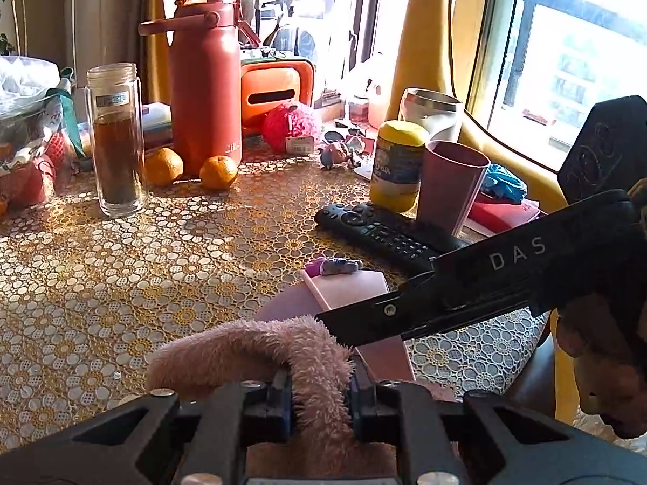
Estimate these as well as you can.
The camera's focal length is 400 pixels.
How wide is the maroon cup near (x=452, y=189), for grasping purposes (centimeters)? 6.5 centimeters wide.
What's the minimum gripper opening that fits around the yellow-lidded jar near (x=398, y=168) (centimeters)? About 5.8 centimeters across.
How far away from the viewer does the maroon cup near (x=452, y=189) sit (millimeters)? Close to 429 millimeters.
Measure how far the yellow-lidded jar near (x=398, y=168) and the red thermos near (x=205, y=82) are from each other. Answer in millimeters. It's about 273 millimeters.
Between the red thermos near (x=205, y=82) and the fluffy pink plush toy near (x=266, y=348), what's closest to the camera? The fluffy pink plush toy, I think.
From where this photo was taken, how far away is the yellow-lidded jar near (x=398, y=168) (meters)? Around 0.461 meters.
